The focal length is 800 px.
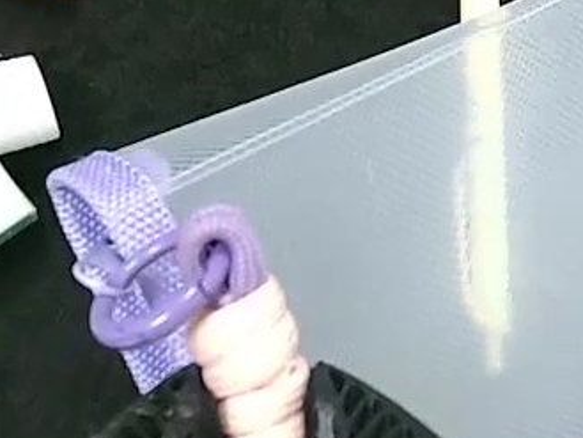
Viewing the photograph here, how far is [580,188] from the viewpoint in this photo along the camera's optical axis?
0.789 feet

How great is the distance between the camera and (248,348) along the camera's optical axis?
0.109 metres

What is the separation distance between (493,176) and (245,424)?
0.456 ft

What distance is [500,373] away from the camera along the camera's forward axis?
0.224 meters

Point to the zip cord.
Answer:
(247, 320)

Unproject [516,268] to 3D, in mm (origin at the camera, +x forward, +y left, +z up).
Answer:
(230, -65, -14)

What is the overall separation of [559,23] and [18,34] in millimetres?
154

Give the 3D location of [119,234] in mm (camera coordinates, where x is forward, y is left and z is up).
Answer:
(125, 27, -3)

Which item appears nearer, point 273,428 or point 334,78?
point 273,428

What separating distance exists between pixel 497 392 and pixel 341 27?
0.112 metres

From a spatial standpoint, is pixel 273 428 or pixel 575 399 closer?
pixel 273 428

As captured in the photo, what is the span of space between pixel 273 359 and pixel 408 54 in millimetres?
142

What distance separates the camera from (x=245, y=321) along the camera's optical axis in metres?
0.108

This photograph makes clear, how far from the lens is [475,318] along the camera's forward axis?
22.2cm

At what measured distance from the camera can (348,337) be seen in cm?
20.0

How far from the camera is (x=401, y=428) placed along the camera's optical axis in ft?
0.343

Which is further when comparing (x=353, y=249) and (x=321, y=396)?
(x=353, y=249)

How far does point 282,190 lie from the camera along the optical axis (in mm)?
201
